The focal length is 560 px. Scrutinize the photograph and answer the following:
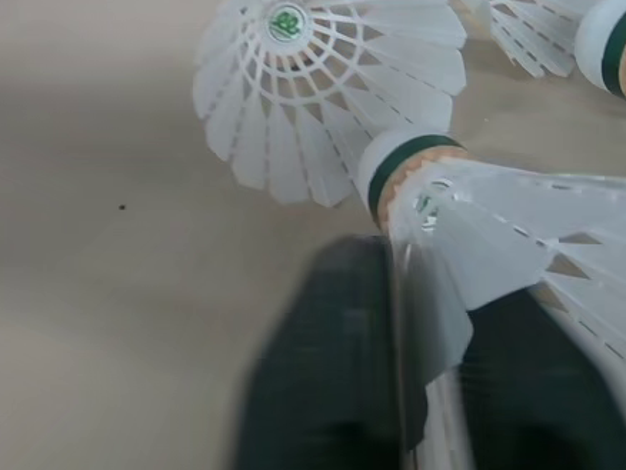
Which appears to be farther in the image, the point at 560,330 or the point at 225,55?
the point at 225,55

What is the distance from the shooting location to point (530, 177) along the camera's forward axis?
97 mm

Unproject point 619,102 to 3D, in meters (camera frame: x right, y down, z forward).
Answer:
(0.085, -0.037, 0.147)

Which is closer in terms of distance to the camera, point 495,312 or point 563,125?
point 495,312

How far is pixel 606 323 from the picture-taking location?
0.295 ft

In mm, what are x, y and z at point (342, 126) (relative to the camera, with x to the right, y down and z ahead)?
(8, -28, 145)

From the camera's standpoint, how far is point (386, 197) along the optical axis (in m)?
0.120

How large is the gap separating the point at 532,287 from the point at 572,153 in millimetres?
85

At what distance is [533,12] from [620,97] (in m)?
0.042

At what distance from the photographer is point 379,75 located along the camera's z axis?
0.470 ft

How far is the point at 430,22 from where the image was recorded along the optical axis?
0.456 ft

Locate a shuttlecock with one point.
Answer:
(582, 243)

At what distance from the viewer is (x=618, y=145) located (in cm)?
13.9

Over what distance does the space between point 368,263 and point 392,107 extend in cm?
7.7

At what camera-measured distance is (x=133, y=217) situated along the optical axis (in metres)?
0.160

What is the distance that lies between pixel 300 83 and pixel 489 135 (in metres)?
0.055

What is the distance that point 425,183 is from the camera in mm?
111
